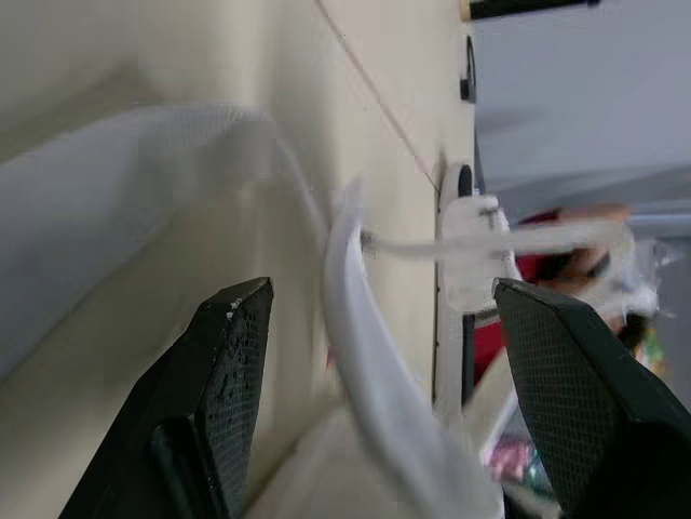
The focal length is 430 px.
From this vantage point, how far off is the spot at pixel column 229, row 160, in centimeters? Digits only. 10.8
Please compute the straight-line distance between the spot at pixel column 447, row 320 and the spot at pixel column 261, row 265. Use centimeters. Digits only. 28.5
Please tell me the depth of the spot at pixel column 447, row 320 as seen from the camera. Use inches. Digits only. 14.9
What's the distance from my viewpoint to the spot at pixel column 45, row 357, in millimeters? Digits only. 70
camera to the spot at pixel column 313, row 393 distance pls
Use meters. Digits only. 0.154
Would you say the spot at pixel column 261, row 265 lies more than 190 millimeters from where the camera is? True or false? False.
